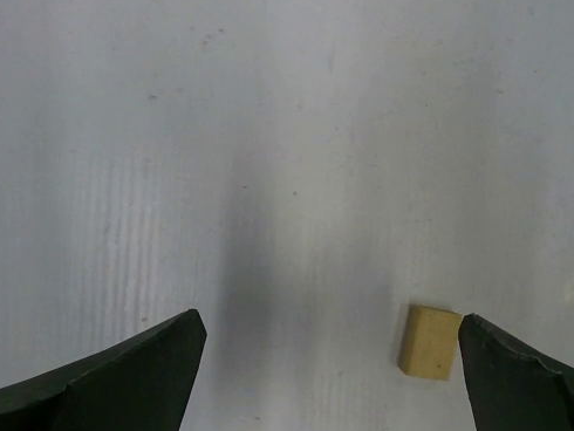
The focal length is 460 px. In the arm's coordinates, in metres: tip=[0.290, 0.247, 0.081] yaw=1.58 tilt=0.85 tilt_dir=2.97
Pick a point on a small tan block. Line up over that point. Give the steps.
Small tan block: pixel (430, 342)
Going straight down, the gripper lands at: (307, 301)
Offset right in the picture: about 0.056 m
Offset up in the picture: about -0.019 m
Picture right, in the arm's axes = (cos(yaw), sin(yaw)) = (cos(1.58), sin(1.58)) = (-0.009, 1.000)
Picture up, in the arm's axes = (-sin(yaw), cos(yaw)) = (-1.000, -0.009)
Move = offset right * picture right + offset up * picture up = 0.056 * (-0.009, 1.000) + (-0.019) * (-1.000, -0.009) = (0.018, 0.056) m
New position = tip + move = (0.290, 0.247) + (0.018, 0.056) = (0.308, 0.303) m
Length of the move = sqrt(0.018^2 + 0.056^2) = 0.059 m
Lined up before moving (within 0.02 m)? 0.059 >= 0.02, so no
